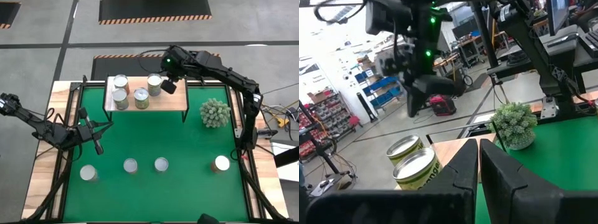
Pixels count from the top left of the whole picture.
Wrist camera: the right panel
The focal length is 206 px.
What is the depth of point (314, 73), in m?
4.984
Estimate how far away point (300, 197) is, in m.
2.142
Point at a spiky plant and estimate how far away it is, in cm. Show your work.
Location: (512, 124)
Endpoints: (501, 106), (529, 145)
Apparent span = sqrt((529 - 501)**2 + (145 - 106)**2) = 48 px
True span ~ 14.2 cm
Distance = focal length * true span / apparent span = 206 * 14.2 / 48 = 60.9 cm
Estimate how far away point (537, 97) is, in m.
3.023
